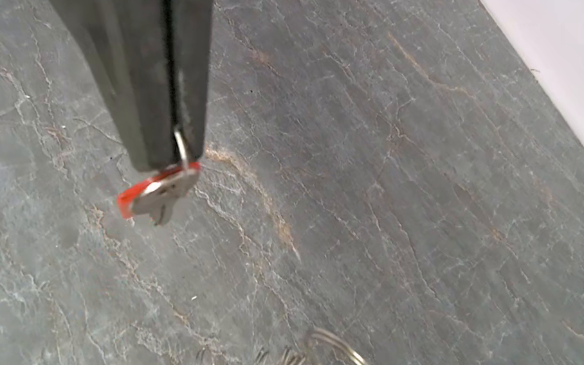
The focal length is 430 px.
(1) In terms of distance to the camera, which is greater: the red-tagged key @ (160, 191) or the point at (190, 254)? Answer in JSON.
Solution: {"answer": "point at (190, 254)"}
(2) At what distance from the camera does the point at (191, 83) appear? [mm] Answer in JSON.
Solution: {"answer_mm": 92}
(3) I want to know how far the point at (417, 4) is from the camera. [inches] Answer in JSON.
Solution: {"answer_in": 21.0}
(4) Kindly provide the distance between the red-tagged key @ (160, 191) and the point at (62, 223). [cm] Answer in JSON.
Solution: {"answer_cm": 21.9}
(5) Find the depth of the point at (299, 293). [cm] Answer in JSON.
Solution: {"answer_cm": 31.7}
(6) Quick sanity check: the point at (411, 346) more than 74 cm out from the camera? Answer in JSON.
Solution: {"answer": false}
